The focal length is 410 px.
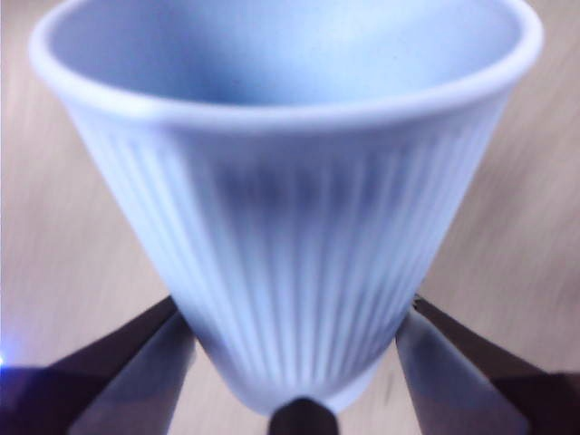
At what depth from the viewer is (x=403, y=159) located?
0.185ft

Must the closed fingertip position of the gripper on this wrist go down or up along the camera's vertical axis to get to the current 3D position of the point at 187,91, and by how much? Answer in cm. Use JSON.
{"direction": "up", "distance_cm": 5.9}

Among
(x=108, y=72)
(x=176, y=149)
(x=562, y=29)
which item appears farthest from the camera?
(x=562, y=29)

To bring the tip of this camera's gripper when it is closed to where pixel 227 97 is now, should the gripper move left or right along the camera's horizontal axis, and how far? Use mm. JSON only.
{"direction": "left", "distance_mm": 20}

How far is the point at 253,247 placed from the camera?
0.065 m

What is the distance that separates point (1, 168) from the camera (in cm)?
25.4

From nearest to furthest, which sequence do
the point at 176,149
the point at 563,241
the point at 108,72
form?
the point at 176,149 < the point at 108,72 < the point at 563,241

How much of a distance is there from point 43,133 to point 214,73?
0.201 metres

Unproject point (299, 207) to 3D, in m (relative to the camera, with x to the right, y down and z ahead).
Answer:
(0.000, -0.001, 0.059)

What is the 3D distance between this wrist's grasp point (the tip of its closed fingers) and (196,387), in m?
0.121

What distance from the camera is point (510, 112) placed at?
0.249m

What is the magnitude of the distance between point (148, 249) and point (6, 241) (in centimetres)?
21.6

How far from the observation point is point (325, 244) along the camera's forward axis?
6.5 cm

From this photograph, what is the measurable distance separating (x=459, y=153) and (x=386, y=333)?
0.052 m

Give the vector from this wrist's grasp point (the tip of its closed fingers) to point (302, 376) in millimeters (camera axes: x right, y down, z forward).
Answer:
(1, 12, -38)

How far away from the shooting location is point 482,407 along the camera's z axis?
3.52 inches

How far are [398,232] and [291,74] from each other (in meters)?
0.069

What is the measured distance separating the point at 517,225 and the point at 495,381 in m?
0.172

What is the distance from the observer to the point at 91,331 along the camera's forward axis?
0.751 ft

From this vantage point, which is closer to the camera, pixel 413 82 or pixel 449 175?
pixel 449 175

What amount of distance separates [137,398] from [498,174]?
224mm

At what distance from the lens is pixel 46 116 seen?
0.262 metres

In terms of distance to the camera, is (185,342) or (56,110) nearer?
(185,342)

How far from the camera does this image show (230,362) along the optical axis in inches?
3.95

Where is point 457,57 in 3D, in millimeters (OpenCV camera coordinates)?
(33, -33, 85)

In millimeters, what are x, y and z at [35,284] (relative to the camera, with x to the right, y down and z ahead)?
(-150, 39, 236)

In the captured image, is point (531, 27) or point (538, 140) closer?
point (531, 27)
